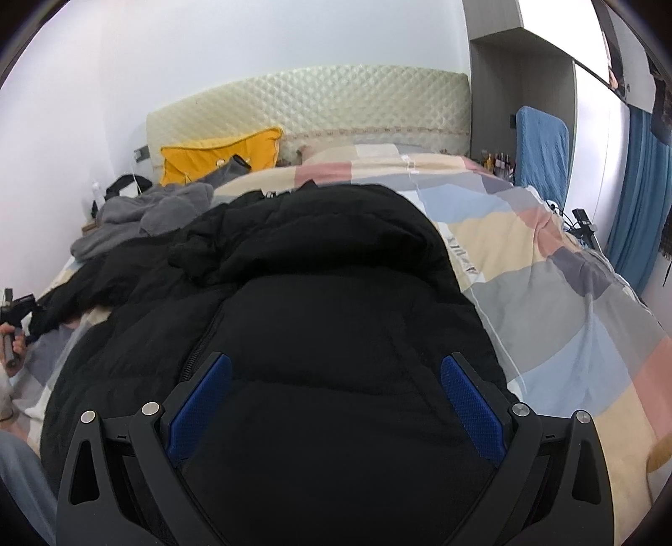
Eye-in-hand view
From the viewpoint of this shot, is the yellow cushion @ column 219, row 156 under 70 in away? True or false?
true
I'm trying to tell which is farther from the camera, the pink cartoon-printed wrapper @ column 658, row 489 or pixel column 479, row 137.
not in frame
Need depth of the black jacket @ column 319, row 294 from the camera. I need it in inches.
10.5
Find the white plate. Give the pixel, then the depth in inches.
not in the image
